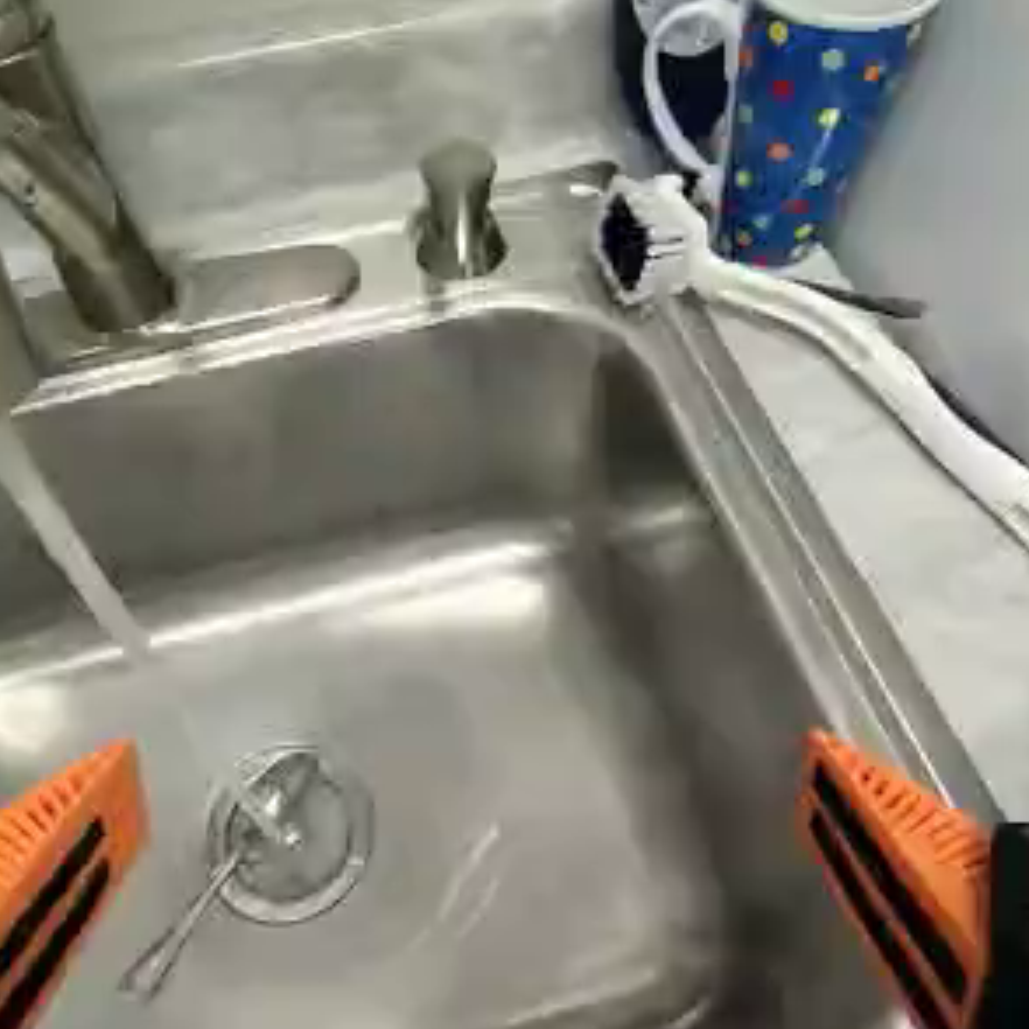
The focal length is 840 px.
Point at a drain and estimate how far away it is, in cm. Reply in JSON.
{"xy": [285, 880], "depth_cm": 53.5}
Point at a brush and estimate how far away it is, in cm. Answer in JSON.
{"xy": [652, 239], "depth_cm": 43.6}
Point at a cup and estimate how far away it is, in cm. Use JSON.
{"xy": [838, 1], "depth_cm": 38.2}
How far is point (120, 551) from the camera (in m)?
0.552
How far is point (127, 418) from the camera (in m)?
0.478
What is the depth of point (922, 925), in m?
0.132
